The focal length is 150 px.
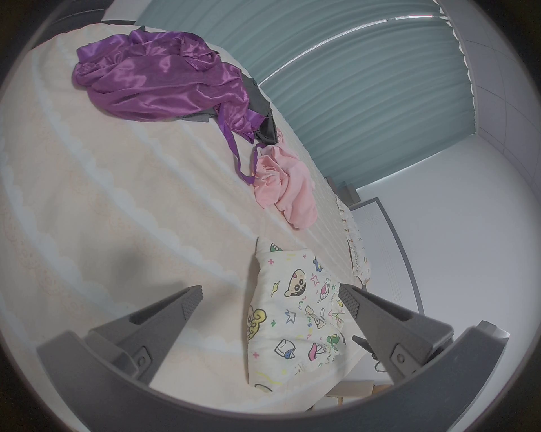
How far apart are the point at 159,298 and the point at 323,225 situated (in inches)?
24.28

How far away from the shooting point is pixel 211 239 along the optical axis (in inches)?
6.55

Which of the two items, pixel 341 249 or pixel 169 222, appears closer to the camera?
pixel 169 222

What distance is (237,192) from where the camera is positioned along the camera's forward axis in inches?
9.40

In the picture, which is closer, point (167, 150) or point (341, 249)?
point (167, 150)

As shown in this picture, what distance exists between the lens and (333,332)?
0.226 meters

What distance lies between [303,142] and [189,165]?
1.515 metres

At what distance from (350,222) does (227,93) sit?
1229 mm

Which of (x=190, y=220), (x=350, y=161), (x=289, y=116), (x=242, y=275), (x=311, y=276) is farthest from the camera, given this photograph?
(x=350, y=161)

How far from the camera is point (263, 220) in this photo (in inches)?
10.56

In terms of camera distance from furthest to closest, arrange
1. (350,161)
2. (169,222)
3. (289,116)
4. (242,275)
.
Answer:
(350,161) → (289,116) → (242,275) → (169,222)

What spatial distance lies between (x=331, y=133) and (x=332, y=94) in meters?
0.391

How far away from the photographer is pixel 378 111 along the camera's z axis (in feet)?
3.363

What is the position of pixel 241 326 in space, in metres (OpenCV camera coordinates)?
(-0.033, 0.130, 0.146)

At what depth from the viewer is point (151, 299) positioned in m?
0.090

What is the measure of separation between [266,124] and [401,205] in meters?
1.662

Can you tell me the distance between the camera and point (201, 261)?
0.145 metres

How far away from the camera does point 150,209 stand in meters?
0.119

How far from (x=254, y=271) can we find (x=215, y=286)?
0.068m

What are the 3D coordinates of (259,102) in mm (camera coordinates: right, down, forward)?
(-25, -283, 306)

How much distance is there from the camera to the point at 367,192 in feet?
5.317

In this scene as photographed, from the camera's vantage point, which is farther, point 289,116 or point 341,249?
point 289,116

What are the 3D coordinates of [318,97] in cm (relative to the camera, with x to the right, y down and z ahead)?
(45.0, -108.6, 106.8)
